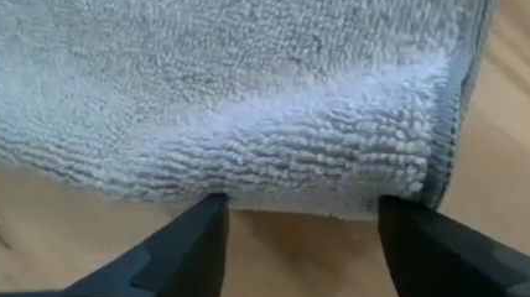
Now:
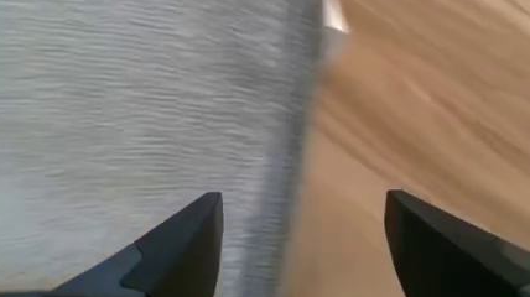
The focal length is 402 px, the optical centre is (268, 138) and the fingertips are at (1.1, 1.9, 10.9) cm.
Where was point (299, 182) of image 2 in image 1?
[464, 110]
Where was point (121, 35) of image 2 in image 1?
out of view
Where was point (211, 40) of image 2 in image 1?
out of view
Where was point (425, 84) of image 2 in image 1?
out of view
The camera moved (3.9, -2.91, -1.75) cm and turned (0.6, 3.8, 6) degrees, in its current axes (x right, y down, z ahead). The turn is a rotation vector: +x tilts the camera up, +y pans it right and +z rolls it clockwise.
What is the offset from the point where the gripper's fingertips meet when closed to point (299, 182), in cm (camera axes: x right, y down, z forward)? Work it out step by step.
In image 1: (464, 110)
Lens distortion: small
Without the rotation = (464, 110) rotated by (-0.6, -3.8, -6) degrees = (428, 97)
Shift in x = 428 - 299 = 129 px
Pixels from centre = 428 - 268 = 160 px
Depth = (focal length * move right - pixels from centre * move ahead) / shift = (402 * 3.9 - 160 * (-1.75)) / 129 = (1567.8 - (-280)) / 129 = 1847.8 / 129 = 14.3 cm
Right of the camera = (x - centre x) * depth / focal length = (299 - 268) * 14.3 / 402 = 1.1 cm
Down from the camera = (y - centre y) * depth / focal length = (182 - 138) * 14.3 / 402 = 1.6 cm
Offset = (right, down, depth) - fingertips = (1.1, 1.6, 14.3) - (1.1, 1.9, 10.9) = (0.0, -0.3, 3.4) cm
Between the fingers? no
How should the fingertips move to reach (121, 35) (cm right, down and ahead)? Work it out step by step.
In image 1: out of view, so can't triangulate
Estimated depth ~ 14.6 cm
Right of the camera = (x - centre x) * depth / focal length = (121 - 268) * 14.6 / 402 = -5.3 cm
Down from the camera = (y - centre y) * depth / focal length = (35 - 138) * 14.6 / 402 = -3.7 cm
Offset = (right, down, depth) - fingertips = (-5.3, -3.7, 14.6) - (1.1, 1.9, 10.9) = (-6.4, -5.6, 3.7) cm
Between the fingers? no
